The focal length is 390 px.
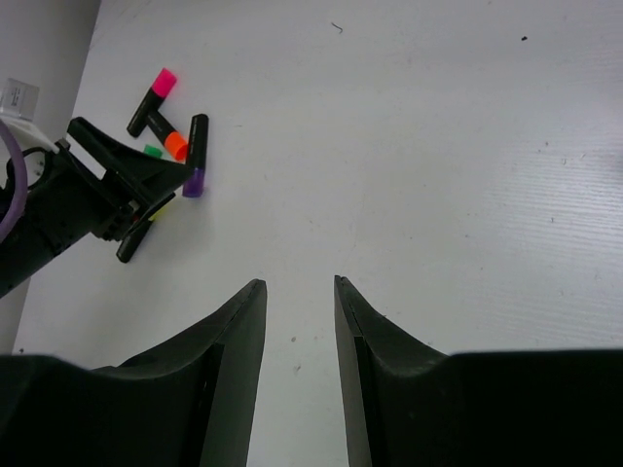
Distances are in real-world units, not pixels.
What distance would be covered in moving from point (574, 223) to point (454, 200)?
8.6 centimetres

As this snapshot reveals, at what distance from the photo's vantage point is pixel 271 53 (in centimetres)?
44.3

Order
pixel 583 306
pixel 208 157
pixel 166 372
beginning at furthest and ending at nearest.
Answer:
pixel 208 157
pixel 583 306
pixel 166 372

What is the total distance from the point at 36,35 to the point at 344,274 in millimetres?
684

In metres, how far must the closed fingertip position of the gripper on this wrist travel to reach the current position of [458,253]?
0.200

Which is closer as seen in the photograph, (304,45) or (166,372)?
(166,372)

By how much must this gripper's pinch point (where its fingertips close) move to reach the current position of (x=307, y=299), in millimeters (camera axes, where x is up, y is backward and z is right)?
(-41, -221, -1)

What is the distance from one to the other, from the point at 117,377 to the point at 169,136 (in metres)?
0.494

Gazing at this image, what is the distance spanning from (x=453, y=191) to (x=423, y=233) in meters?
0.042

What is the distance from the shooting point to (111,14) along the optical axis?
0.638 metres

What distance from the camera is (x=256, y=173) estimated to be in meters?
0.426

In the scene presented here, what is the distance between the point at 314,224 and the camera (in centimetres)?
37.8

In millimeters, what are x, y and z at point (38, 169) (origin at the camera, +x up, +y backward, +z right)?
(57, -325, -235)

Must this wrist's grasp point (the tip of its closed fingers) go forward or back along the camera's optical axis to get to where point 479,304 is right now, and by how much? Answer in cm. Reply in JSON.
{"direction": "forward", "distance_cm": 14.5}

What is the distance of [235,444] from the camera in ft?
0.293

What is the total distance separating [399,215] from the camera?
13.26 inches

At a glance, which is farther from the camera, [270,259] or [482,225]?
[270,259]

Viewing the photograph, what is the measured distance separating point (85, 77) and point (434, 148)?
2.035 feet

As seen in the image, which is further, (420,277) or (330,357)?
(330,357)

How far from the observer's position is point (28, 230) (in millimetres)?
300

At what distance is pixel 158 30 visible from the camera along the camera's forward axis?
56.3 cm

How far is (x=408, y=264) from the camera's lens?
1.072 ft

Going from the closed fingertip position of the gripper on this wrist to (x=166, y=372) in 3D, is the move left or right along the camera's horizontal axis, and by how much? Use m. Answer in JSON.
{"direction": "left", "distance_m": 0.018}

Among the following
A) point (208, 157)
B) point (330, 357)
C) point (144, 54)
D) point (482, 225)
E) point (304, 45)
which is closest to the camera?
point (482, 225)

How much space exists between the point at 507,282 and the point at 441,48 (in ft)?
0.696

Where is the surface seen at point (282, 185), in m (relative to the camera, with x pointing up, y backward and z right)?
(0.053, -0.405, -0.032)

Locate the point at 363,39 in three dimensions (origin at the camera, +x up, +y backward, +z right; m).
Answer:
(0.197, -0.383, 0.050)
